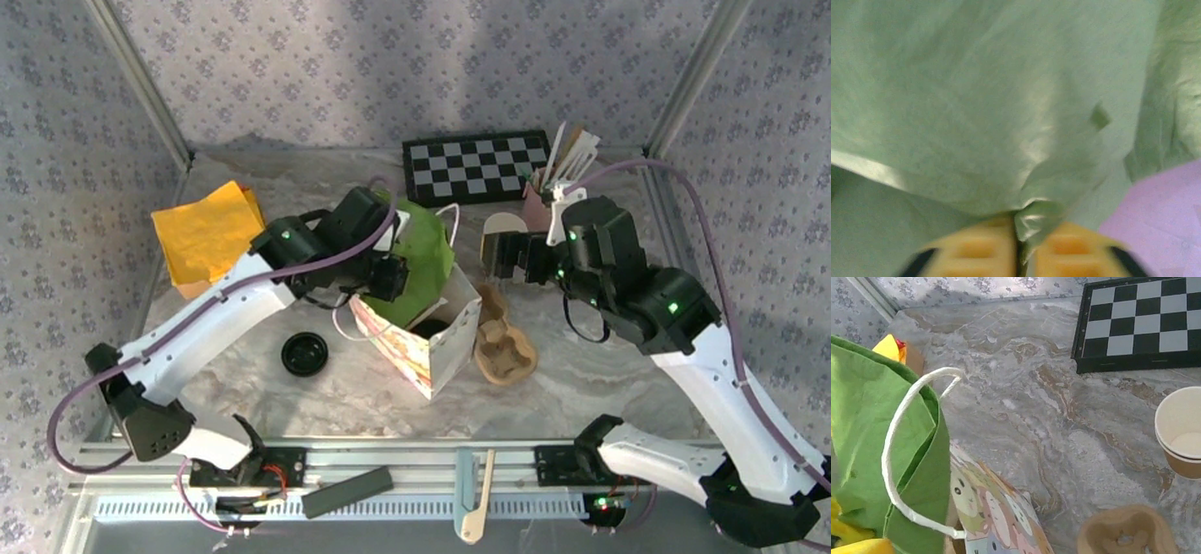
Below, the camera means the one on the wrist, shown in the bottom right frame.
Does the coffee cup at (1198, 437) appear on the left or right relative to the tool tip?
The coffee cup at (1198, 437)? right.
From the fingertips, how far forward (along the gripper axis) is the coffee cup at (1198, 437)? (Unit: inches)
The coffee cup at (1198, 437): 12.5 inches.
